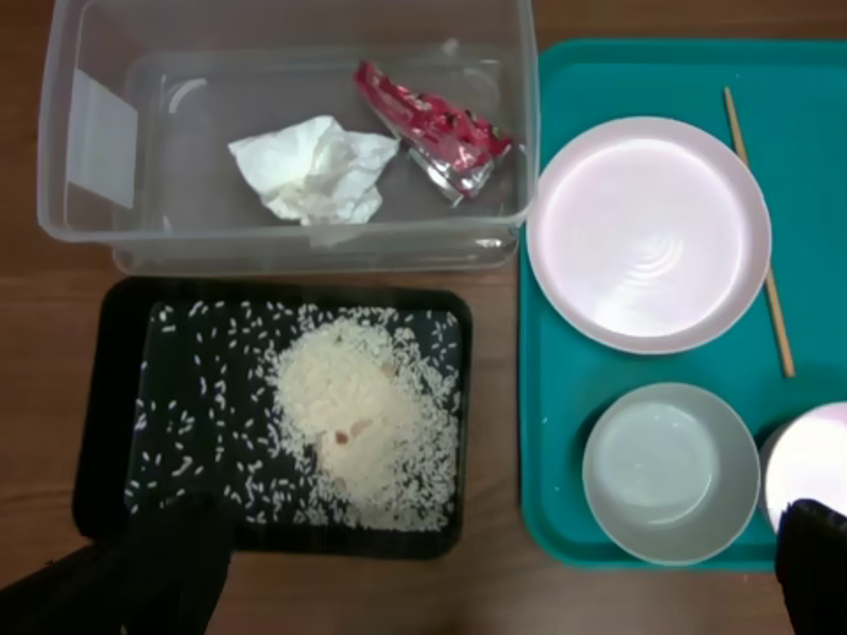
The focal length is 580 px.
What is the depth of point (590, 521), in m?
0.427
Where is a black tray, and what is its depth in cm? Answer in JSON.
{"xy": [115, 494], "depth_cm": 41.6}
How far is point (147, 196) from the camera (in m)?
0.445
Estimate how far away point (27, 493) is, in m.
0.426
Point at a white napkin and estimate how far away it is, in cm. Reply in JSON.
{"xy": [309, 168], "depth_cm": 42.0}
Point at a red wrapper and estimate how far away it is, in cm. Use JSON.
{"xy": [433, 124], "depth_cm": 43.5}
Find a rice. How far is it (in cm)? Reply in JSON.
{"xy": [362, 415], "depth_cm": 42.9}
